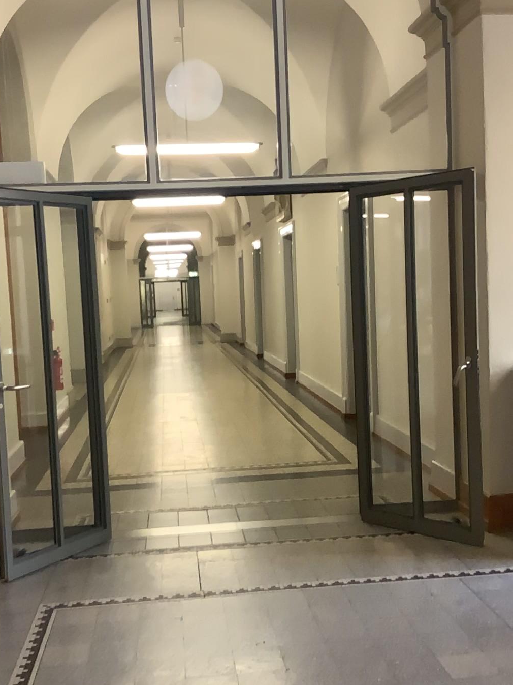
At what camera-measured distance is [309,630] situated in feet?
11.6

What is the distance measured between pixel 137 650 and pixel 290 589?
0.92 meters

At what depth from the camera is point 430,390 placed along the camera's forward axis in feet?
15.6

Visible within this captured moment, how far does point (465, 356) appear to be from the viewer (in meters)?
4.52

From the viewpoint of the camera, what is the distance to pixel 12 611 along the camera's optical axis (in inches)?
152

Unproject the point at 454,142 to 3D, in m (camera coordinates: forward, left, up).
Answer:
(4.92, -1.19, 1.20)

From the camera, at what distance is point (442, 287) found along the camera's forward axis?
4.66 meters

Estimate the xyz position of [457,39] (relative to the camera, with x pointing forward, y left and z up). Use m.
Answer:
(4.88, -1.20, 1.80)

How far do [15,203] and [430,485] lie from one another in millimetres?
2886

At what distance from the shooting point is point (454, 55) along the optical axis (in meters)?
4.90

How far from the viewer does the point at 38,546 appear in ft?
15.2

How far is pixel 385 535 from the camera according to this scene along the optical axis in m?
4.76

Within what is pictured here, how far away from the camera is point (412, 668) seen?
3.15 m

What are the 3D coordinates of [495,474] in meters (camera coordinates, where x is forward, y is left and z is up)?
(4.80, -1.40, -0.77)
